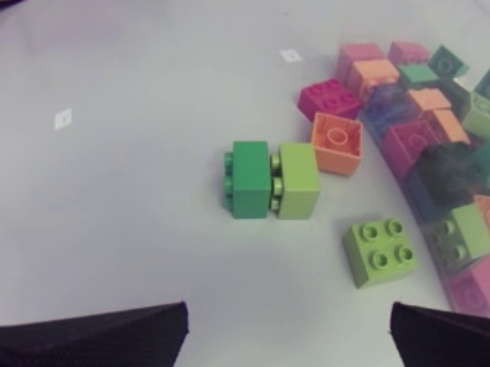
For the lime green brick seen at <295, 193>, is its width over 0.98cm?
yes

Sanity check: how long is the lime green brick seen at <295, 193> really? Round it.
Roughly 4cm.

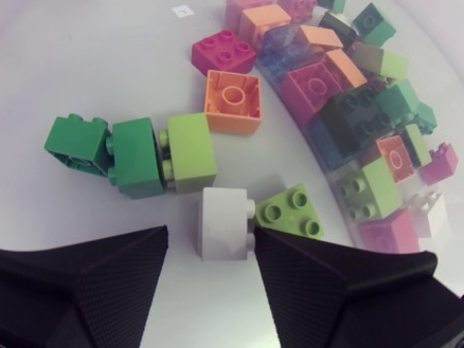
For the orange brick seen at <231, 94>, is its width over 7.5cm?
no

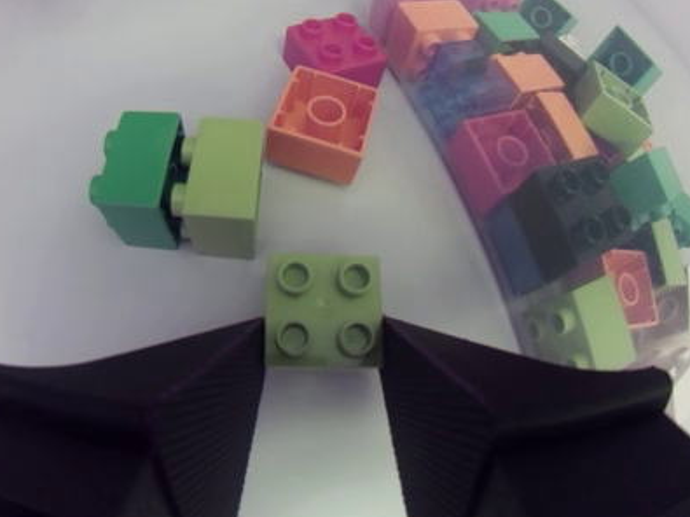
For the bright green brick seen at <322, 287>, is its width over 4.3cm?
no

